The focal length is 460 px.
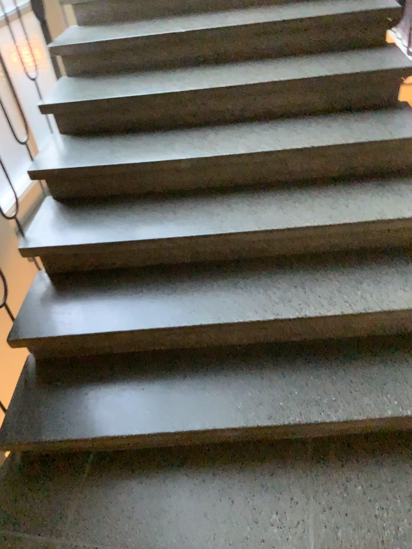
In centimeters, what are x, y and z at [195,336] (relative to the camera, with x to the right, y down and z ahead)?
(-3, 24, 163)

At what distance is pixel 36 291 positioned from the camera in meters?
1.84

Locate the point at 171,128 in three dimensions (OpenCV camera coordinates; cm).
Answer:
(-15, -63, 207)

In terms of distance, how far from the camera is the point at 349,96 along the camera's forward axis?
1.96 meters

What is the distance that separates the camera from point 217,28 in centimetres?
215

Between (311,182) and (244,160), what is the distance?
287mm

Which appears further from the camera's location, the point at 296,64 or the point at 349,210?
the point at 296,64

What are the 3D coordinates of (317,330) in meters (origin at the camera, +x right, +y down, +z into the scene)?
(0.40, 0.22, 1.62)

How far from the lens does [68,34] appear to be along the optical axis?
86.8 inches

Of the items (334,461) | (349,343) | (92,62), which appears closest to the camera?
(334,461)

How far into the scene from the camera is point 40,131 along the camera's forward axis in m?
2.27

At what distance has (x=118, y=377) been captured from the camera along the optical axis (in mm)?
1625

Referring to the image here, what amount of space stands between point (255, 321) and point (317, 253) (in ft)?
1.33

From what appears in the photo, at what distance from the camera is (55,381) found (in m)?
1.64

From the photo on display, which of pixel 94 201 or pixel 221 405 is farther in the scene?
pixel 94 201

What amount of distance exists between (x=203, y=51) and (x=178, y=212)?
88cm

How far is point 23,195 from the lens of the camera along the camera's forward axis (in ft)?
8.81

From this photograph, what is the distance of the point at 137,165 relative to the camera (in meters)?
1.87

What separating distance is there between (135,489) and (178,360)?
44 cm

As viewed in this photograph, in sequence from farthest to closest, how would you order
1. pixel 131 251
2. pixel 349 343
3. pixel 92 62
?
pixel 92 62 → pixel 131 251 → pixel 349 343

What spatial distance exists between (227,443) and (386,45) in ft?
6.14

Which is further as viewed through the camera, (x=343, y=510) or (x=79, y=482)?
(x=79, y=482)

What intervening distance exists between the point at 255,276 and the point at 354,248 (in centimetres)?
40
